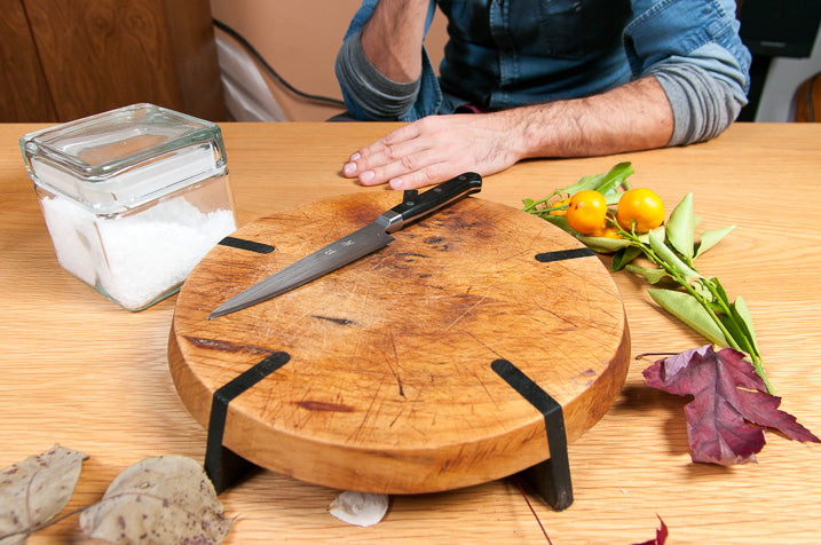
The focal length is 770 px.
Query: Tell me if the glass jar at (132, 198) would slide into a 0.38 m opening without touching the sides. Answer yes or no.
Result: yes
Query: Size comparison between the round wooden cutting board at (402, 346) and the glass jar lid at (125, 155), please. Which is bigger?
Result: the round wooden cutting board
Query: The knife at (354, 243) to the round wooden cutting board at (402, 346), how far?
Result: ~0.134 m
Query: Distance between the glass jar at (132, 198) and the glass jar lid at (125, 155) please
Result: ~0.035 m
